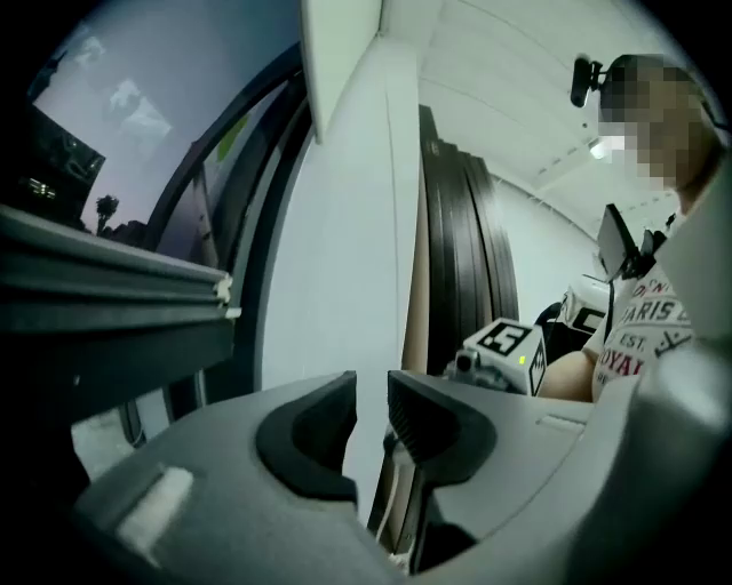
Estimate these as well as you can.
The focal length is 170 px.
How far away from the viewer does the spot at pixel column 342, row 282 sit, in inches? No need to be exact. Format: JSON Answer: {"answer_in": 11}
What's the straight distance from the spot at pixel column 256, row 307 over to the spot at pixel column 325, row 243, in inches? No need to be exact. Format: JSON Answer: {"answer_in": 6}
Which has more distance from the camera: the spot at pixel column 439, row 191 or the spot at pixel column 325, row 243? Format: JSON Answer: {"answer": "spot at pixel column 439, row 191"}
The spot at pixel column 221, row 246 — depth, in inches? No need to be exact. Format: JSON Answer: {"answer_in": 8}
